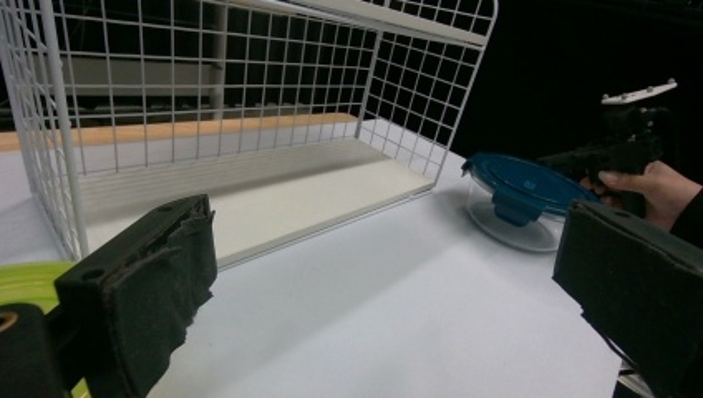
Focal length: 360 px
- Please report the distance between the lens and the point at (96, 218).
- 26.9 centimeters.
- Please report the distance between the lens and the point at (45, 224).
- 27.0 centimeters.
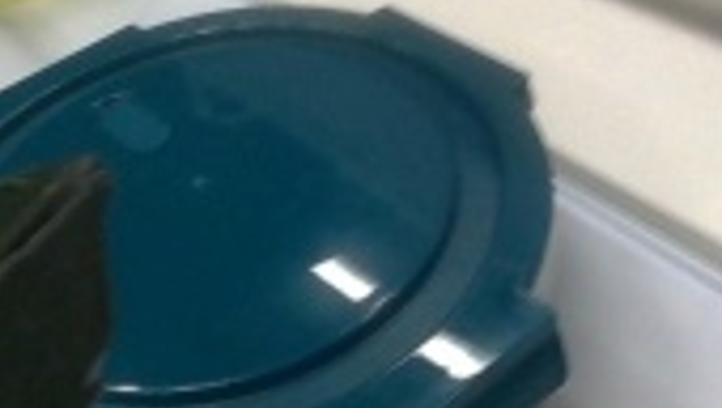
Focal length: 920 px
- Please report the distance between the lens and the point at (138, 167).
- 20.5 centimeters.
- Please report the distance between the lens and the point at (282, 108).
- 21.4 centimeters.
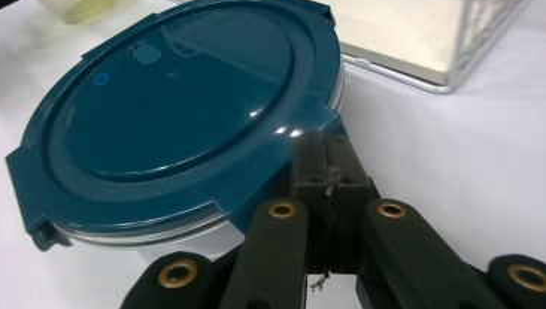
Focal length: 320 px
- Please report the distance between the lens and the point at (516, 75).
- 17.9 centimeters.
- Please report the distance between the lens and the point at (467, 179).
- 15.0 centimeters.
